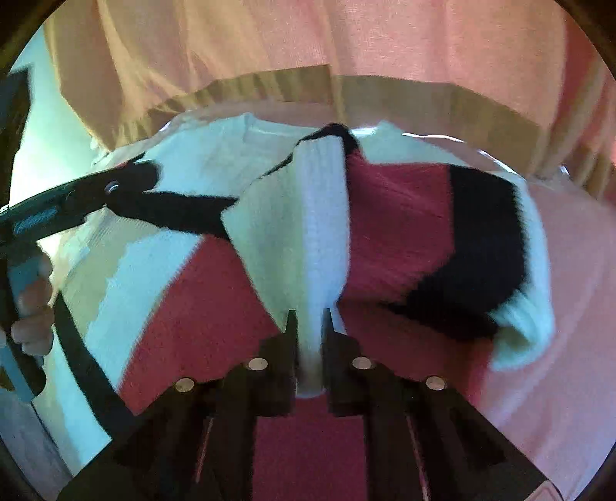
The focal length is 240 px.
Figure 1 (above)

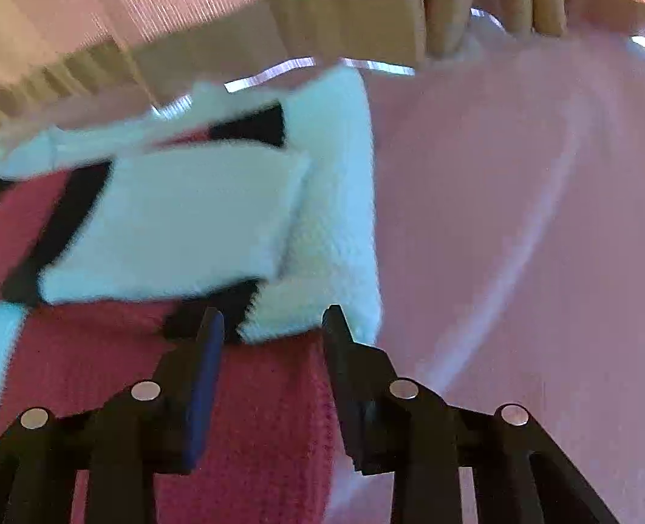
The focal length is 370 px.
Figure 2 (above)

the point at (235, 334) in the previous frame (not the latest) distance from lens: 16 cm
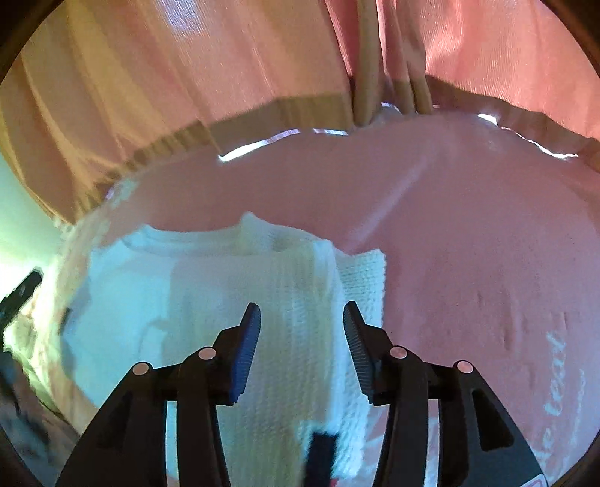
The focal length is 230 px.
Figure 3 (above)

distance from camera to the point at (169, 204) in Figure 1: 25 cm
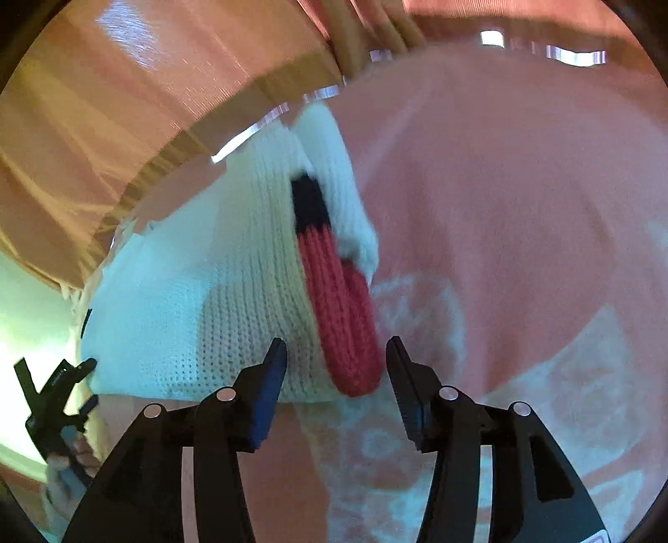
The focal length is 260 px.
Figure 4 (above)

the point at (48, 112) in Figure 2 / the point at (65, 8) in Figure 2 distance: 15 cm
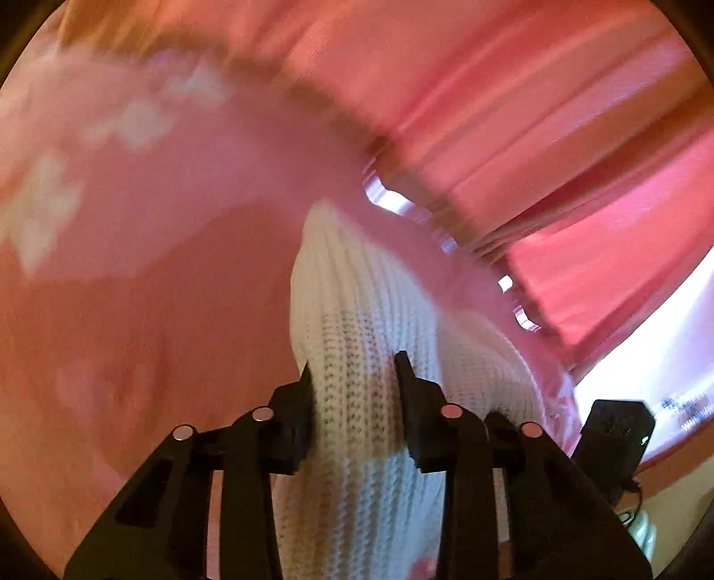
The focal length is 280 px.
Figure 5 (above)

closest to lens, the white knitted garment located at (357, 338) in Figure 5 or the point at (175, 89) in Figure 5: the white knitted garment located at (357, 338) in Figure 5
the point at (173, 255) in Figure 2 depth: 19 cm
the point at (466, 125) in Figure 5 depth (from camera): 35 cm
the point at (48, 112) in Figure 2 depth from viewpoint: 33 cm
